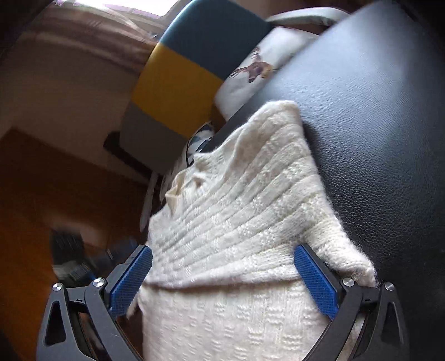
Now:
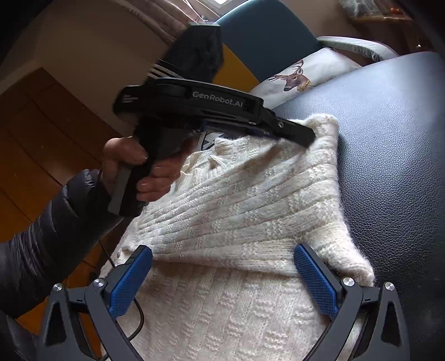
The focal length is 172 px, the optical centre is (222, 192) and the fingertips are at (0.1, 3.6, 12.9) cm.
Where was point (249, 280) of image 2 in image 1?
[256, 291]
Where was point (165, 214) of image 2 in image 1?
[168, 242]
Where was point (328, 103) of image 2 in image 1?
[293, 86]
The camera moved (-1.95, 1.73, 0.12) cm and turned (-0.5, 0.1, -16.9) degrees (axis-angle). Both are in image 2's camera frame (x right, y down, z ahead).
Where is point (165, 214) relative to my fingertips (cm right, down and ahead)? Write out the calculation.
Same point in image 1: (168, 242)
Lens distortion: small
Without the rotation = (168, 242) rotated by (0.5, -0.1, 16.9) degrees = (156, 223)
Parallax in x = 156 - 165 = -9 px, too small to triangulate
Estimated depth ≈ 30.6 cm
Right of the camera ≈ -10.6 cm
Down from the camera ≈ 4.1 cm
From the fingertips = (right, down, depth) - fingertips = (-10.6, 4.1, 30.6) - (0.1, 3.6, 12.9) = (-10.7, 0.5, 17.7) cm
Would the fingertips close on that exact spot? no
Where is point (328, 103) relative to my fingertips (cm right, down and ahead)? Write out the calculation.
Same point in image 1: (293, 86)
Lens distortion: too large to triangulate
Estimated depth ≈ 20.3 cm
Right of the camera ≈ 16.7 cm
Down from the camera ≈ -13.9 cm
From the fingertips = (right, down, depth) - fingertips = (16.7, -13.9, 20.3) - (0.1, 3.6, 12.9) = (16.6, -17.5, 7.4) cm
Would the fingertips close on that exact spot? no
